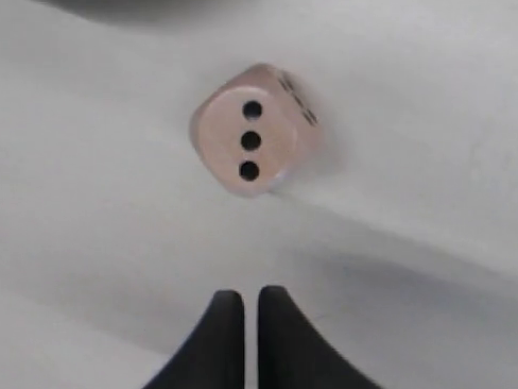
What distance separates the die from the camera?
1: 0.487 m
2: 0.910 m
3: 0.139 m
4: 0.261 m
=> 3
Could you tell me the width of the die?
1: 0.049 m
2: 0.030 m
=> 2
